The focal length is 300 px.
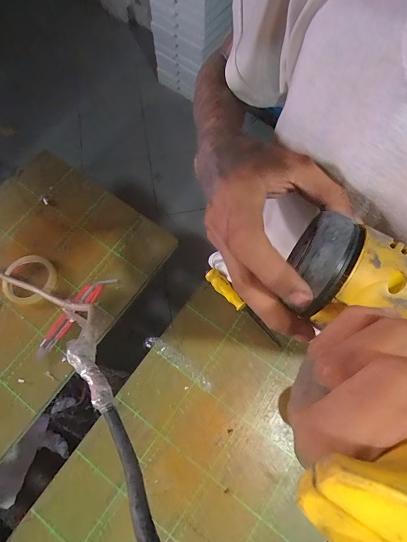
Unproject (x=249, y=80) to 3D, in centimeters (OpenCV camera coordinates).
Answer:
(4.9, -20.5, 32.0)

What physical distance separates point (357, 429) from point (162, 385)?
493 mm

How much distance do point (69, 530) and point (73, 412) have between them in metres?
0.667

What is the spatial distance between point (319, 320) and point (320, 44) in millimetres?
197

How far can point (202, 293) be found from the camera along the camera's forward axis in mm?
583

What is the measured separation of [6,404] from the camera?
20.18 inches

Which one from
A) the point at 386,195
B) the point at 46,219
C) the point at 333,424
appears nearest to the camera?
the point at 333,424

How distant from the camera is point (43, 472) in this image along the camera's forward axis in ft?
3.476

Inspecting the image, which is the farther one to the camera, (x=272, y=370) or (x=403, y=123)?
(x=272, y=370)

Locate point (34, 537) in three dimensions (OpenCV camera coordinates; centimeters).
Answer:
(-26.1, 41.2, 45.9)

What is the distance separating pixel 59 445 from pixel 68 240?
845 mm

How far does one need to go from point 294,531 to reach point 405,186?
53.6 cm

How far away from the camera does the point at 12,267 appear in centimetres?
59.2

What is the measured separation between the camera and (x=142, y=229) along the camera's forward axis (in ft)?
2.060

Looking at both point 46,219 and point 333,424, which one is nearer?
point 333,424

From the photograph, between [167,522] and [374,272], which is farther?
[167,522]

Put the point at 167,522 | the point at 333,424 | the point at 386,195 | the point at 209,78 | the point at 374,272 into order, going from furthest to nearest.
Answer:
1. the point at 167,522
2. the point at 209,78
3. the point at 386,195
4. the point at 374,272
5. the point at 333,424

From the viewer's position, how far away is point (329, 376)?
10.8 cm

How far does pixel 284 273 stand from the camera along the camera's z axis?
0.158m

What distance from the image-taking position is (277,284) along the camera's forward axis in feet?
0.526

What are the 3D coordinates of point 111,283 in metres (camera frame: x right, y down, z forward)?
(-0.181, 0.024, 0.587)

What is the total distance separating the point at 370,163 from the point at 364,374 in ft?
0.510

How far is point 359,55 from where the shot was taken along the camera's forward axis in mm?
189
